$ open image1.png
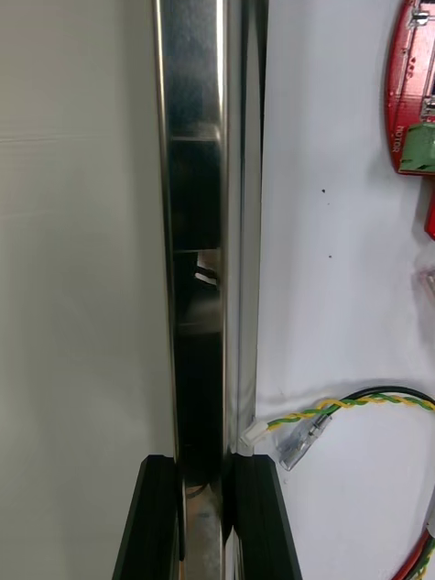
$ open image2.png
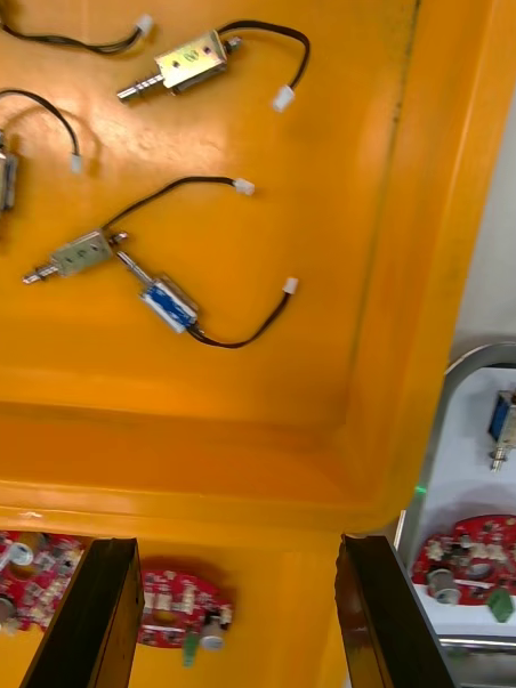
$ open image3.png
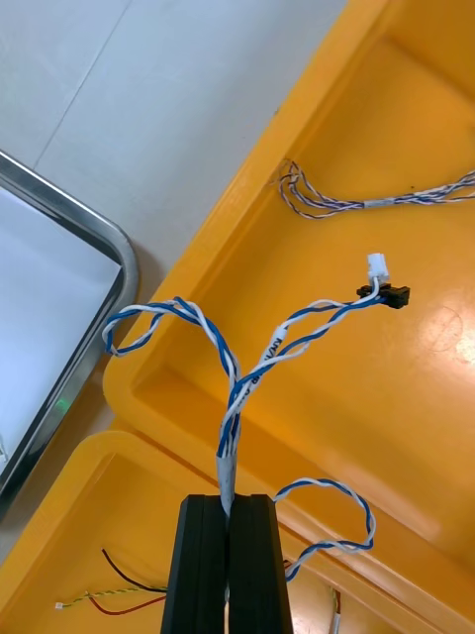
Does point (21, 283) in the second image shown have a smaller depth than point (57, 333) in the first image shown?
no
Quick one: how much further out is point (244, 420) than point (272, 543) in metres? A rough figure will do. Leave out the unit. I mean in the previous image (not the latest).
0.05
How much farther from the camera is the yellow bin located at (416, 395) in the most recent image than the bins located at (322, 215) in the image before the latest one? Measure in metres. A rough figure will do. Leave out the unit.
0.05
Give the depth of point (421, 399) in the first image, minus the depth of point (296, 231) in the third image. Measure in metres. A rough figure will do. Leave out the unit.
-0.15
